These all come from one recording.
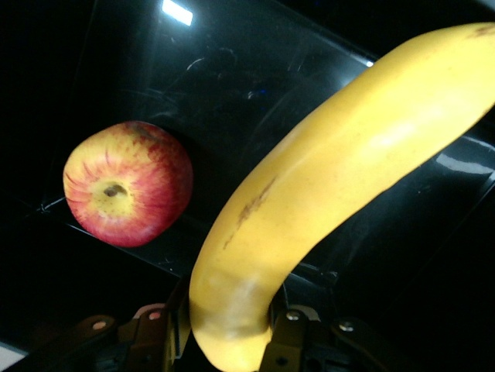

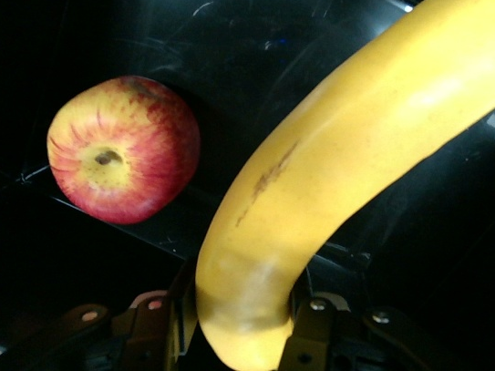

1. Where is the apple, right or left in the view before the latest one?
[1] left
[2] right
1
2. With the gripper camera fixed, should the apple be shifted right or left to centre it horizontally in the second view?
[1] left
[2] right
2
